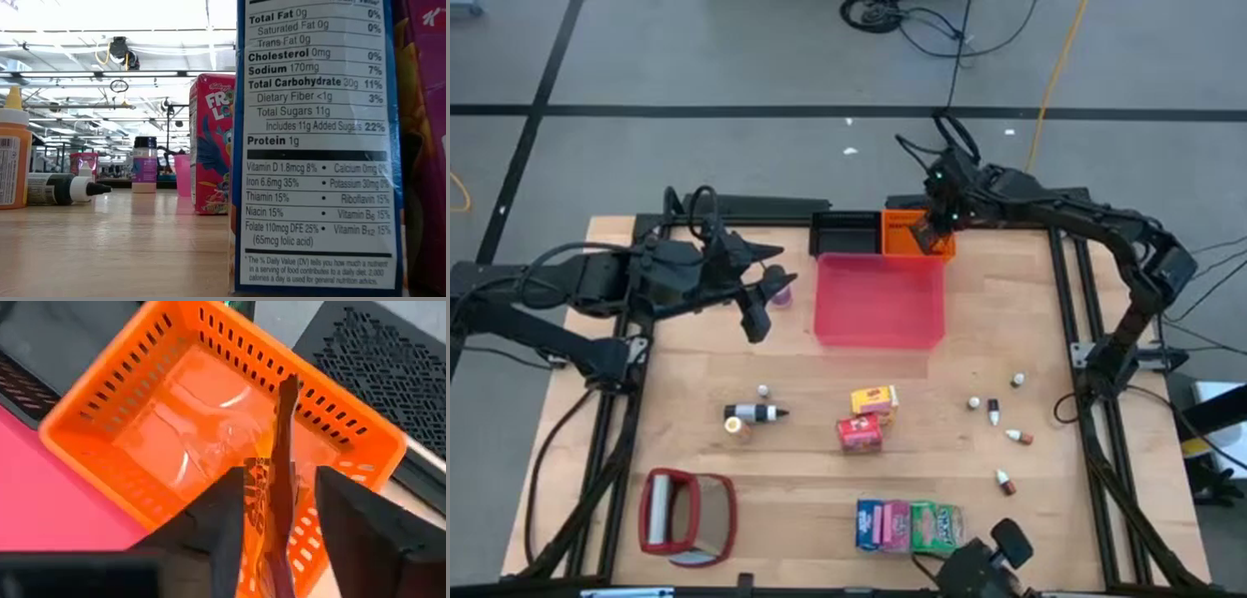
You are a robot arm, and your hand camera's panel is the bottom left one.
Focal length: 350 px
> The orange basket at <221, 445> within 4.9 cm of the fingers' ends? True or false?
false
